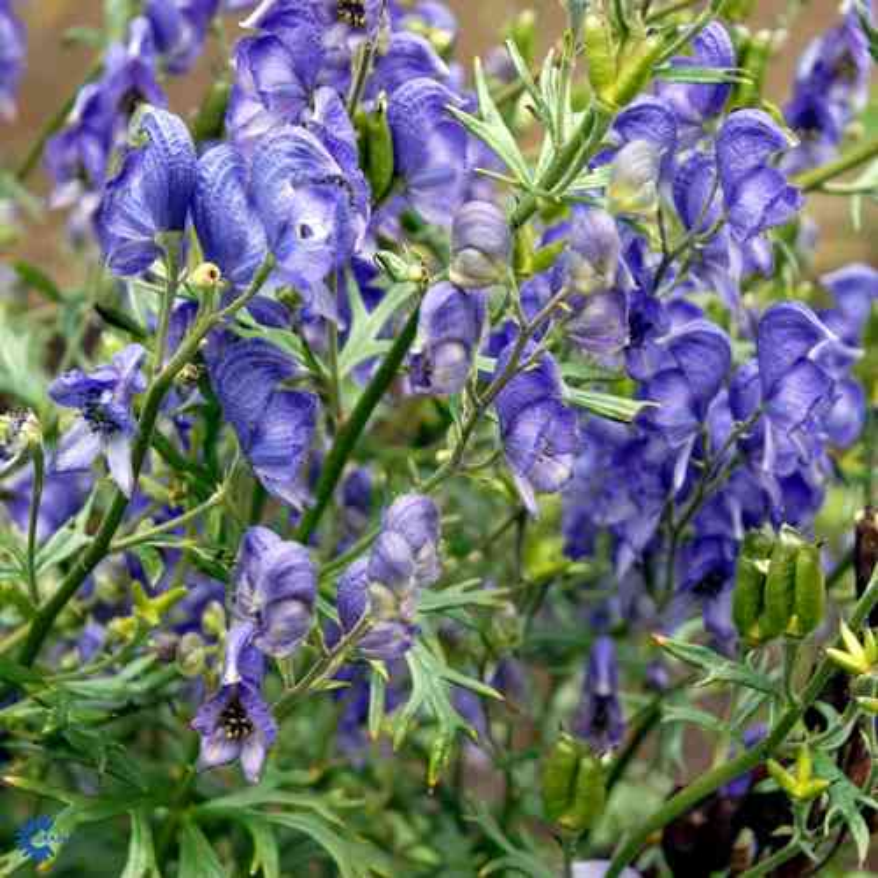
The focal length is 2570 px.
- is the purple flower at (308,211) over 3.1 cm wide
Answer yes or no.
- No
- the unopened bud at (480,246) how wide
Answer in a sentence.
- My estimate is 0.9 cm.
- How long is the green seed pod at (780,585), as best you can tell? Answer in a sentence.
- My estimate is 1.8 cm.
